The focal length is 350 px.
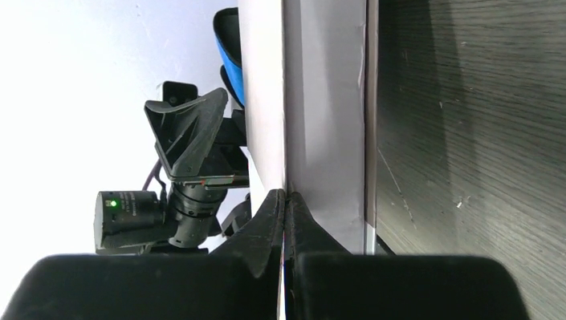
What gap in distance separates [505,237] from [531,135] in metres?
0.06

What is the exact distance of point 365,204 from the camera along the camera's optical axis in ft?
0.46

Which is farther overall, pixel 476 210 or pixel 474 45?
pixel 476 210

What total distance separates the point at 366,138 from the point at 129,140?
66.5 cm

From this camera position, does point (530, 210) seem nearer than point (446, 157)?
Yes

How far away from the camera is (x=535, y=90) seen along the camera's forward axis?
0.371 feet

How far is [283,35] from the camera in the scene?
124 millimetres

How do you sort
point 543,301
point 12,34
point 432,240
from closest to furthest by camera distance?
point 543,301 → point 432,240 → point 12,34

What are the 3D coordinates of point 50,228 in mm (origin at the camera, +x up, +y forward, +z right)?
(-140, 722, -478)

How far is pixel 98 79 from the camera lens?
0.65 m

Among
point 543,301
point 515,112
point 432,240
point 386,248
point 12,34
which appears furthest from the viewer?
point 12,34

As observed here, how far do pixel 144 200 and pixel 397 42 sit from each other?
0.924 ft

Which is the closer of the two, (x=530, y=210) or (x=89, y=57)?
(x=530, y=210)

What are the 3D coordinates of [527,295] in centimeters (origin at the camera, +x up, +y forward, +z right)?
(-6.4, 16.0, 11.5)

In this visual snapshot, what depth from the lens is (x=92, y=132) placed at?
68.2 centimetres

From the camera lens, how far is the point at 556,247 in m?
0.13

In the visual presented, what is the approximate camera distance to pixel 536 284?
0.15 meters

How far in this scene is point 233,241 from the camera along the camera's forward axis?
0.09 meters

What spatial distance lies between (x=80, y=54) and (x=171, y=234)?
17.76 inches

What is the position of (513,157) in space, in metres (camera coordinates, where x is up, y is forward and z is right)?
(0.001, 0.135, 0.092)

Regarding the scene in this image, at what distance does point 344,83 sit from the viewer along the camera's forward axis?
0.425ft

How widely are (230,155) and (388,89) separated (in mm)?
181

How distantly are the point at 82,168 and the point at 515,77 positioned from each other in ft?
2.48
